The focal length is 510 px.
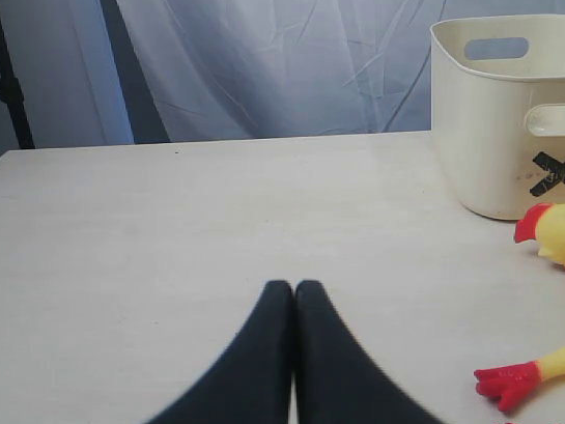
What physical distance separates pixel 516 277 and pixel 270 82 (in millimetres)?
544

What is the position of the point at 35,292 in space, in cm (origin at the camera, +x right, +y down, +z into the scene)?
(-21.1, 6.9, 45.1)

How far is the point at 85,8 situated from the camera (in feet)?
2.984

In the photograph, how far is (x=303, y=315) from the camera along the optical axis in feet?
0.325

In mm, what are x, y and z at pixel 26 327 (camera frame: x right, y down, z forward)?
(-201, 90, 415)

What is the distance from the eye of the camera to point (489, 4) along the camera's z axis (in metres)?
0.721

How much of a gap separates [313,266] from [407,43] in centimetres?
46.7

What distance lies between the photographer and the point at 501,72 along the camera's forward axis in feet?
2.082

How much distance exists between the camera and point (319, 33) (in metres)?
0.775

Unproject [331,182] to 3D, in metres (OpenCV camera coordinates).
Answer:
(0.055, -0.033, 0.576)

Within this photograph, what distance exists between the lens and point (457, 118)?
464mm

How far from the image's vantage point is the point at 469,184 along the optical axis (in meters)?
0.482

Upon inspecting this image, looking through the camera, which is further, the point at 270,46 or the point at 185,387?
the point at 270,46

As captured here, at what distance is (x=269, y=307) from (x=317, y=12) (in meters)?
0.729

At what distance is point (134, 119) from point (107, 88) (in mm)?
78

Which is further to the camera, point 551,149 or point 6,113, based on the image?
point 6,113

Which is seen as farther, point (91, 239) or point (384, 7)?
point (384, 7)

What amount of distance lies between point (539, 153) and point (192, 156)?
410 millimetres

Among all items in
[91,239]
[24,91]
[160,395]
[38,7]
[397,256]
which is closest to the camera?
[160,395]

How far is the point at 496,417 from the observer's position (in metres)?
0.316

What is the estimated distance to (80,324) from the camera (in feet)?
1.349

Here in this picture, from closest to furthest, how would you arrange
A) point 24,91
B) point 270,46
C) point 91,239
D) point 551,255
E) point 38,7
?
1. point 551,255
2. point 91,239
3. point 270,46
4. point 38,7
5. point 24,91

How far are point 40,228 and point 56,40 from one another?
580 mm
